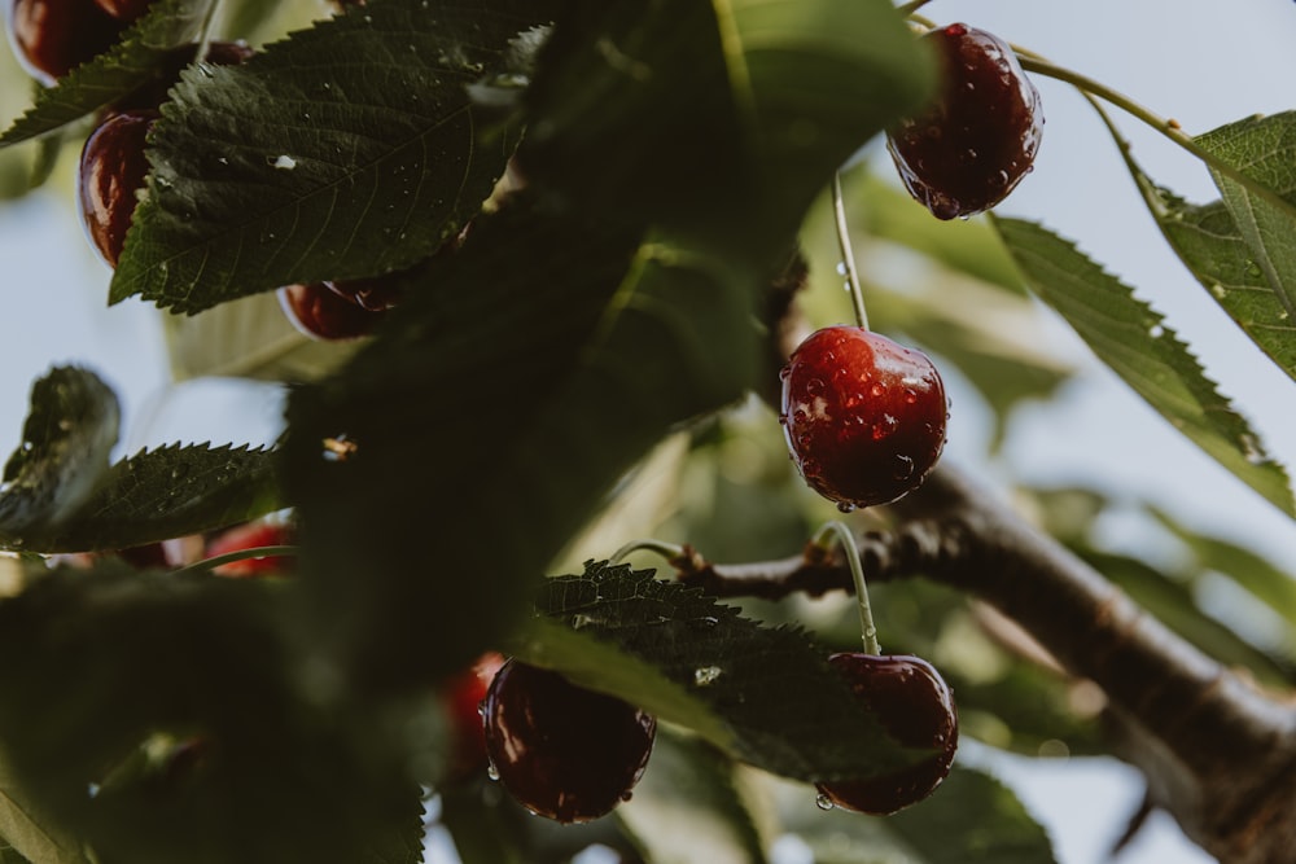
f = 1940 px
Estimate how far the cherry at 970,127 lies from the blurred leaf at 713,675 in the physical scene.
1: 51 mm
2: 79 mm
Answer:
2
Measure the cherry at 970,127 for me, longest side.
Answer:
24 mm
